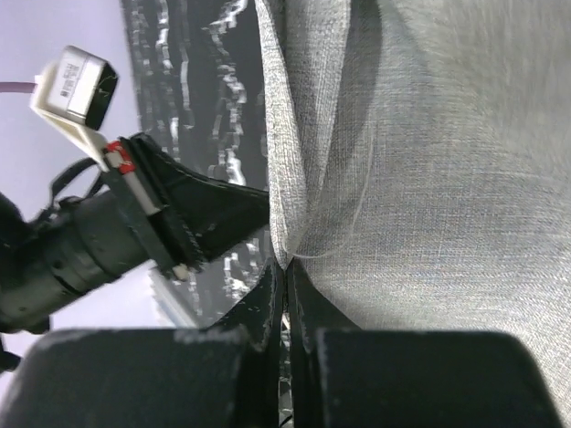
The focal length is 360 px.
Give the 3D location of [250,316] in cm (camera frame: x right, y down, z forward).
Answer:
(-0.8, 2.4, 8.4)

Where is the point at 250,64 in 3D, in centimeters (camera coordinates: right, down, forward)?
(-2.7, -11.5, 27.5)

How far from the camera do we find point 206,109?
34.8 cm

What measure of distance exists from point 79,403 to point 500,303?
19.2 centimetres

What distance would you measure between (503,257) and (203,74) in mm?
287

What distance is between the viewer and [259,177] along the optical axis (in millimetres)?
313

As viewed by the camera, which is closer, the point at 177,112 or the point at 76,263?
the point at 76,263

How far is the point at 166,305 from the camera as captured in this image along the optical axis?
2.283 ft

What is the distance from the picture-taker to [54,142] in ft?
1.63

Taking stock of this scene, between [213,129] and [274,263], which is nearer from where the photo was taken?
[274,263]

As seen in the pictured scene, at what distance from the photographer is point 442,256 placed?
0.18 meters

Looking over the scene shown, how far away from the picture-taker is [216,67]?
1.027 feet

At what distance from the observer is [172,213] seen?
0.24 metres

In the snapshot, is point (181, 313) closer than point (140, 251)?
No

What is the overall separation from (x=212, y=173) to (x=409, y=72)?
25.4cm

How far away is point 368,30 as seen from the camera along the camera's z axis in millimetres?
165

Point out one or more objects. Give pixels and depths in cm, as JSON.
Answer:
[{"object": "napkin", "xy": [451, 176], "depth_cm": 16.8}]

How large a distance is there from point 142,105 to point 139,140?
270 millimetres
